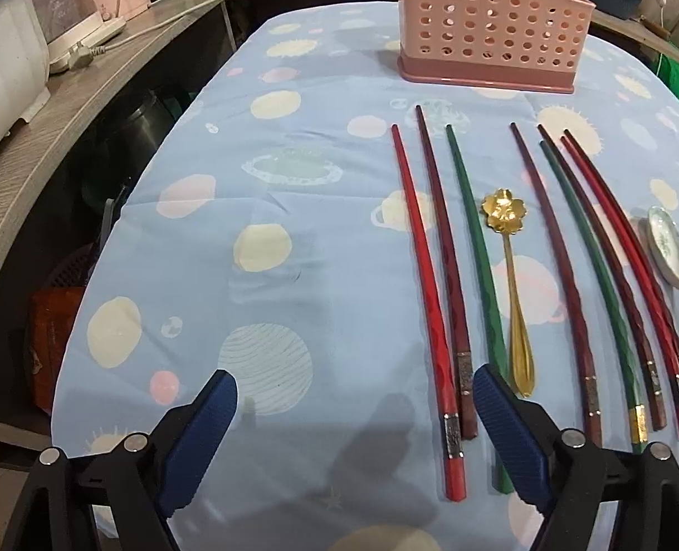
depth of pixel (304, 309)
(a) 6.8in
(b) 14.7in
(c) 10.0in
a

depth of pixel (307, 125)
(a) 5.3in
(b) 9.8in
b

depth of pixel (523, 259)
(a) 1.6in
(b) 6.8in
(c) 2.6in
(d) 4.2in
b

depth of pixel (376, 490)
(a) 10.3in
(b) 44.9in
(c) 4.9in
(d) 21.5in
c

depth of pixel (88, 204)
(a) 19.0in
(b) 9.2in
a

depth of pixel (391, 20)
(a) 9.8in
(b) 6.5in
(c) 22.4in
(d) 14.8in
d

